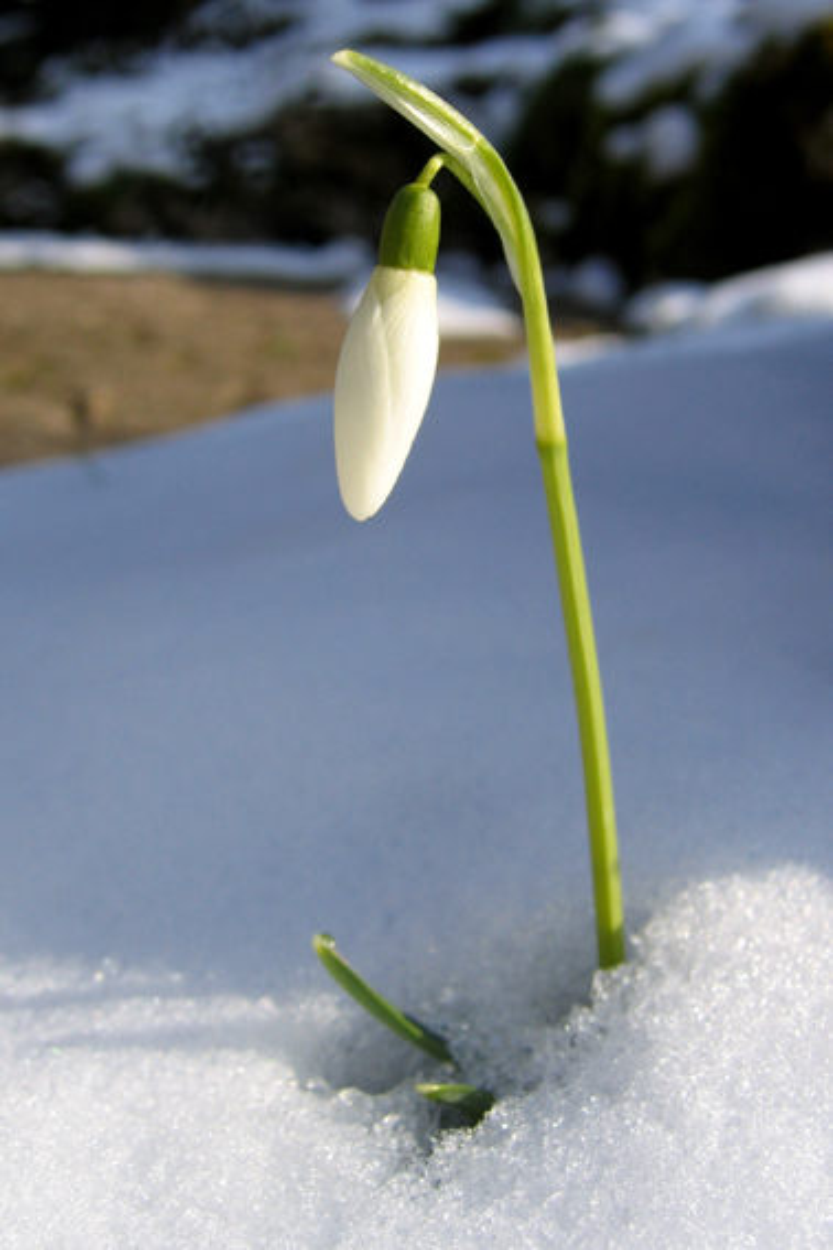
Input: How wide does the hand have to open to take the snowdrop flower seen at (x=388, y=356)?
Output: 0.008 meters
Input: What's the real length of the snowdrop flower seen at (x=388, y=356), longest dimension?
Output: 0.032 meters
Input: Checking: how far is the green plant shoot seen at (x=406, y=389) from my camera right now?
Output: 0.151 meters
